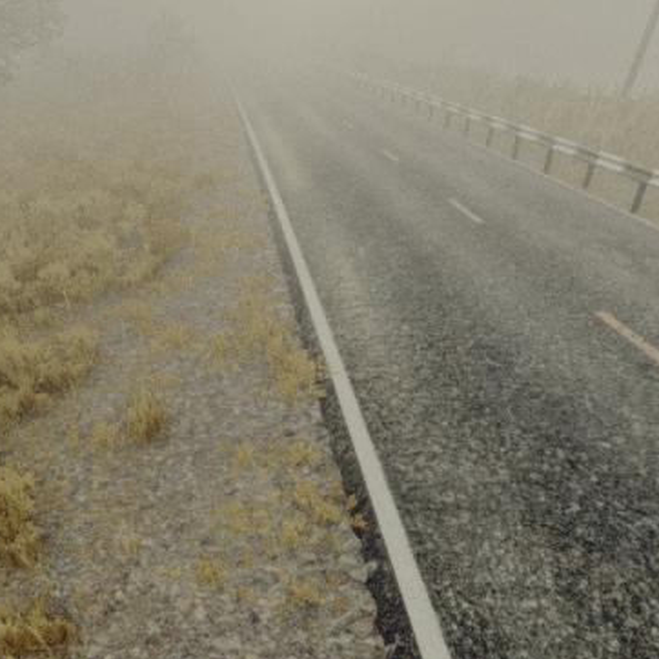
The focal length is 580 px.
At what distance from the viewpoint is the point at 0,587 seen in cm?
365

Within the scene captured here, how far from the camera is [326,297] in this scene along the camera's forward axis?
834cm

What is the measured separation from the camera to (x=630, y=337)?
7455 mm

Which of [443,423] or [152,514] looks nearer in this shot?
[152,514]

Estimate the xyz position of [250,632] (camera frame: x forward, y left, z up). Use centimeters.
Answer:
(354, 52, -199)

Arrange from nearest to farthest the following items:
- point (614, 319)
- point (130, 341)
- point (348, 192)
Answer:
point (130, 341) → point (614, 319) → point (348, 192)

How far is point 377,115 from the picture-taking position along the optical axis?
2587 centimetres

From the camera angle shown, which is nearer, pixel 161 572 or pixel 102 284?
pixel 161 572

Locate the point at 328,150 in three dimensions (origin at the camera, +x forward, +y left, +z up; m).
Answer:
(18.24, 0.15, 5.09)

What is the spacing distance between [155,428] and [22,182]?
10.3 metres

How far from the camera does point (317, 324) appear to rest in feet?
24.8

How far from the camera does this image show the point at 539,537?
4295mm

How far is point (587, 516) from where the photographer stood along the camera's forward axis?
453 centimetres

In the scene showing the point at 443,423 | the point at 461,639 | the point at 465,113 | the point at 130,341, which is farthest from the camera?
the point at 465,113

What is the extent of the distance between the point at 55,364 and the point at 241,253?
4775 millimetres

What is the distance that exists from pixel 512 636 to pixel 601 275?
709cm

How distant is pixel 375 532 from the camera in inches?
170

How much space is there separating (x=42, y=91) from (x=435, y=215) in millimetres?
26177

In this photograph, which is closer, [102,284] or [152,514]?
[152,514]

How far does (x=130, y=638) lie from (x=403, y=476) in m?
2.52

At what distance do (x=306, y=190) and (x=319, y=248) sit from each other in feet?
13.3

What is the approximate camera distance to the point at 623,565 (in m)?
4.09
